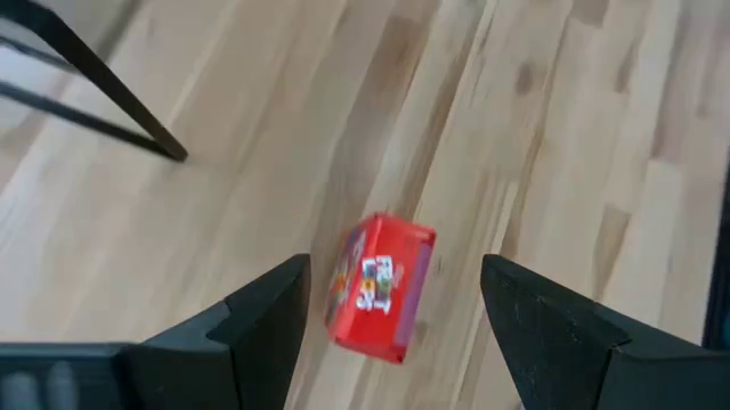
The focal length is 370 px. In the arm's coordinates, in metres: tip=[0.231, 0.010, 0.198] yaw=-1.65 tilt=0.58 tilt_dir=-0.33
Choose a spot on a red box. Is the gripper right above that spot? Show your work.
Red box: pixel (380, 286)
Where the gripper would land: (362, 278)
Gap right in the image ≈ 0.009 m
Gap up in the image ≈ -0.004 m
Image right, in the arm's axes = (cos(yaw), sin(yaw)) = (cos(-1.65), sin(-1.65)) = (-0.079, -0.997)
Image up, in the arm's axes = (-sin(yaw), cos(yaw)) = (0.997, -0.079)
Move = gap right * image right + gap up * image up = 0.009 * (-0.079, -0.997) + (-0.004) * (0.997, -0.079) = (-0.005, -0.009) m
Goal = tip + move = (0.231, 0.010) + (-0.005, -0.009) = (0.226, 0.001) m
Length of the move = sqrt((-0.005)^2 + (-0.009)^2) = 0.010 m
Lined up (within 0.02 m)? 0.010 < 0.02, so yes
